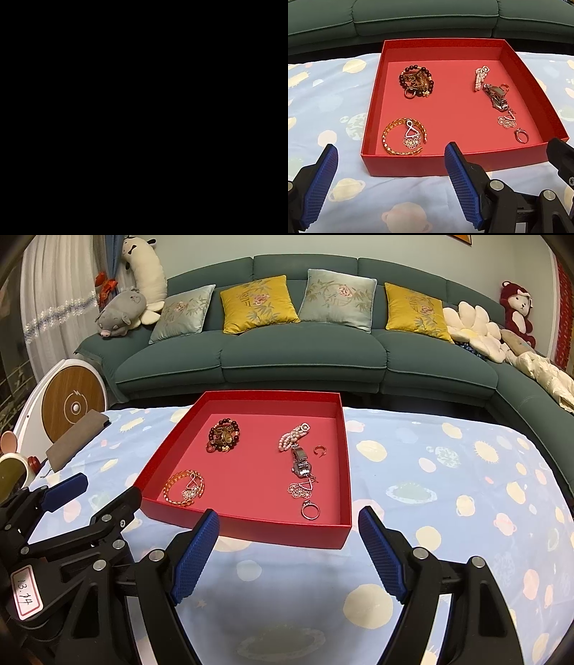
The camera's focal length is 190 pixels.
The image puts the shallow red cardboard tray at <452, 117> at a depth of 281 mm.
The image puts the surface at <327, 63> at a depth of 363 mm.
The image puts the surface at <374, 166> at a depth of 193 mm.
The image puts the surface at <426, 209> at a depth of 193 mm.
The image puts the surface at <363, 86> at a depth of 321 mm.
